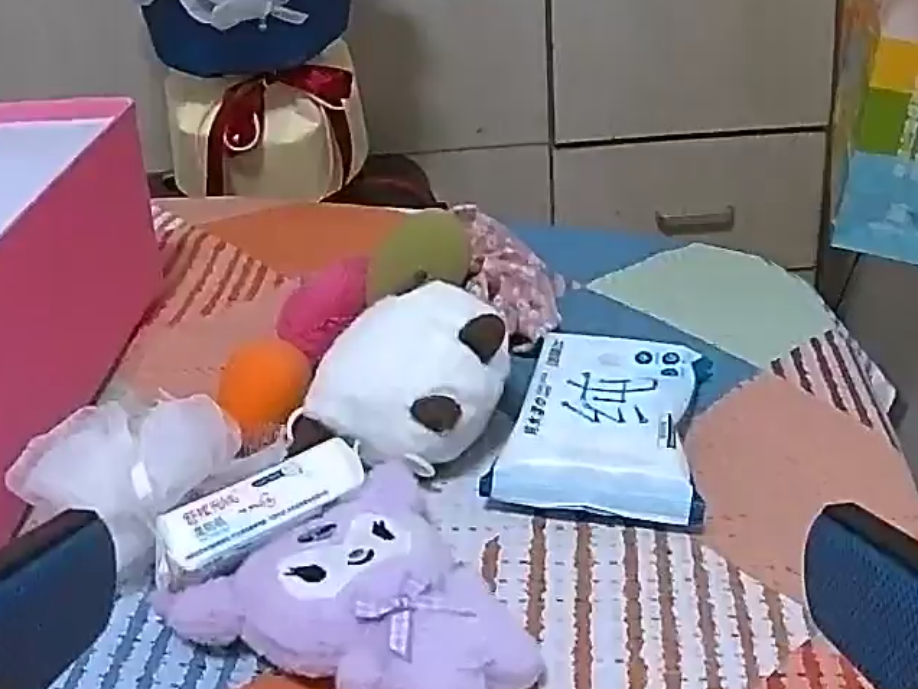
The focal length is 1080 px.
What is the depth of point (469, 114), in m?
1.218
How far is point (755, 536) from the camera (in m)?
0.395
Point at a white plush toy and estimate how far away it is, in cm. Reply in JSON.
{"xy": [413, 379], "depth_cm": 41.1}
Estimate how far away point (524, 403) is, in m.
0.438
